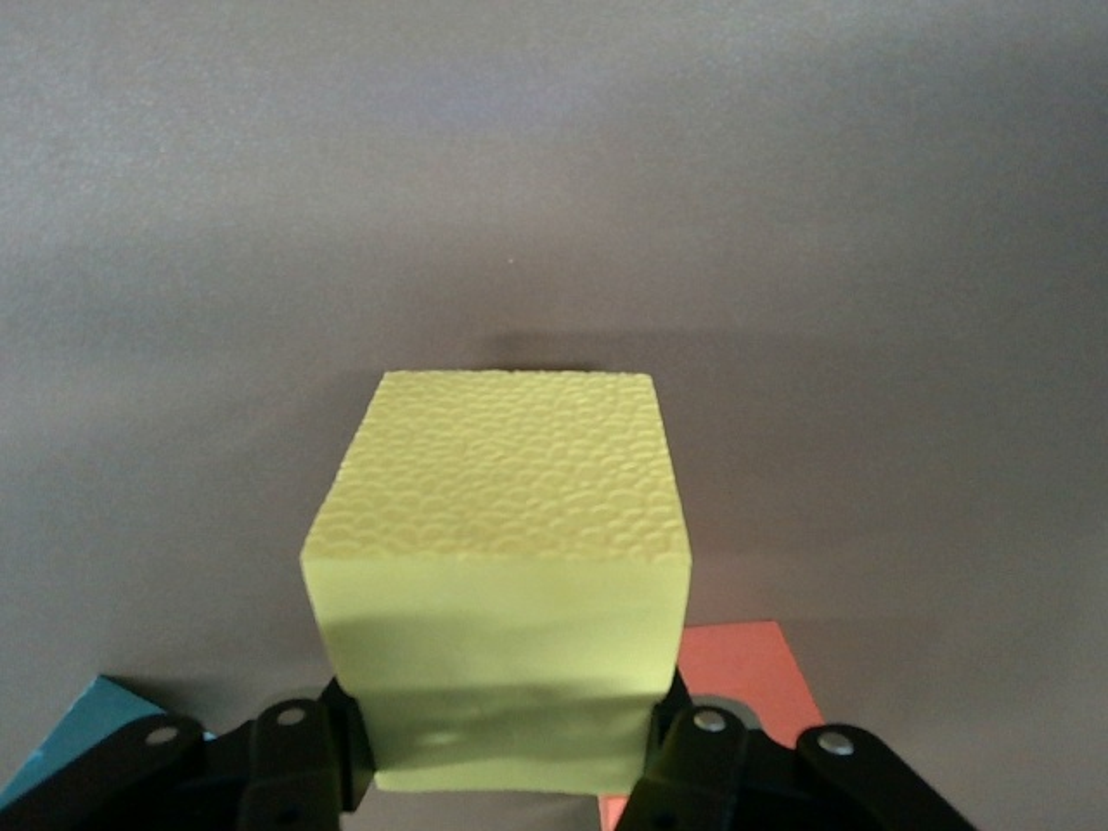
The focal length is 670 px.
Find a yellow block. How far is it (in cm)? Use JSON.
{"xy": [497, 561], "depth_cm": 10.0}
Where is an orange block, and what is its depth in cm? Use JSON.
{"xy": [740, 662], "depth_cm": 20.3}
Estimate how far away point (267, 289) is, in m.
0.167
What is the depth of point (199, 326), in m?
0.170
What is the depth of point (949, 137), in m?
0.157
